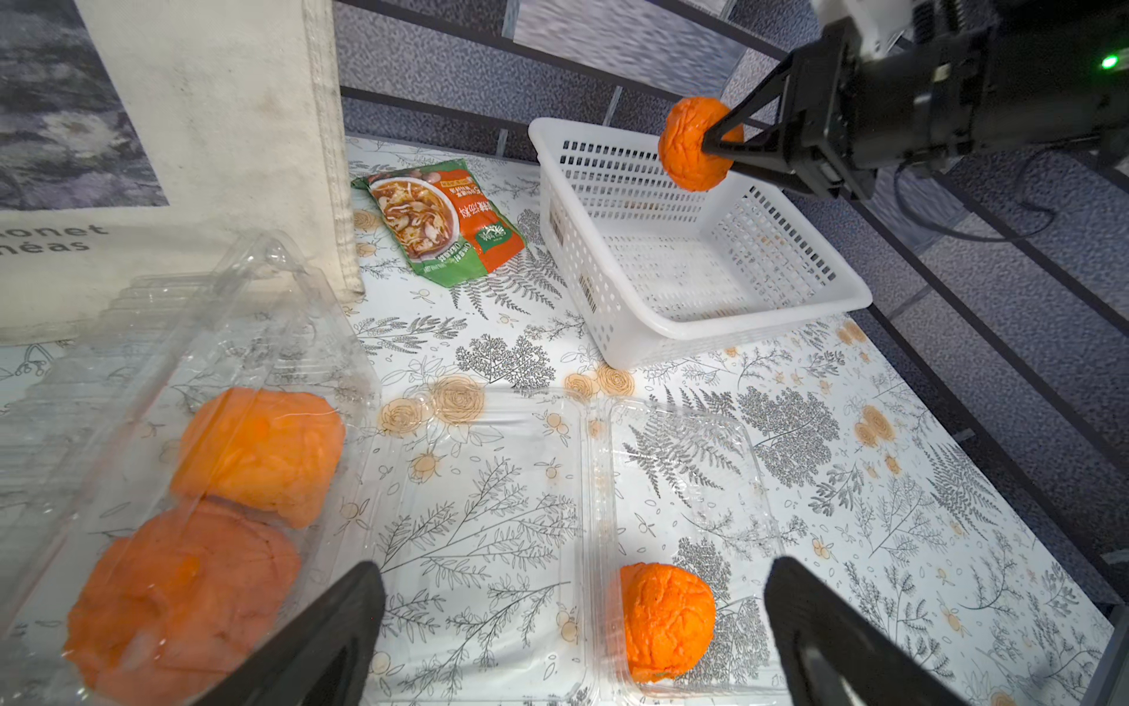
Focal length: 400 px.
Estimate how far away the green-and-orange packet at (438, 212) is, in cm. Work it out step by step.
True span ≈ 12.9 cm
Endpoints: (407, 168), (483, 275)
Span in the image = √((483 − 407)² + (275 − 168)²) = 131 px
Depth = focal length × true span / span in the image = 400 × 12.9 / 131 = 39.4 cm
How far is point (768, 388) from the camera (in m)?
0.45
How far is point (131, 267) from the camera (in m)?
0.24
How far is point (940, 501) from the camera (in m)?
0.44
